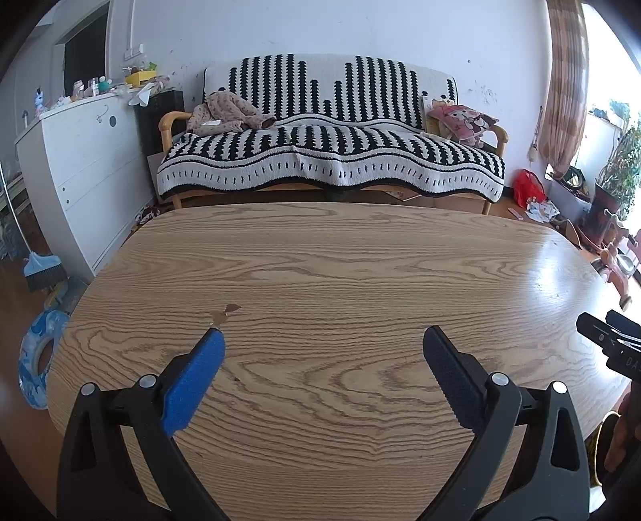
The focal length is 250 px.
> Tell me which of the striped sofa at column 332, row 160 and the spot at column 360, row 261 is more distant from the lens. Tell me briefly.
I'd go with the striped sofa.
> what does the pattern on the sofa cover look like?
it has black and white stripes with jagged, bumpy edges.
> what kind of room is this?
a living room
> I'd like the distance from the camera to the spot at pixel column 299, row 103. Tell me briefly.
Around 1186 millimeters.
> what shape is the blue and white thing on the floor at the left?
it's shaped like a ring with a hole in the middle.
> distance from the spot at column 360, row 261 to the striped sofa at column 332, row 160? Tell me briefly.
Around 645 millimeters.
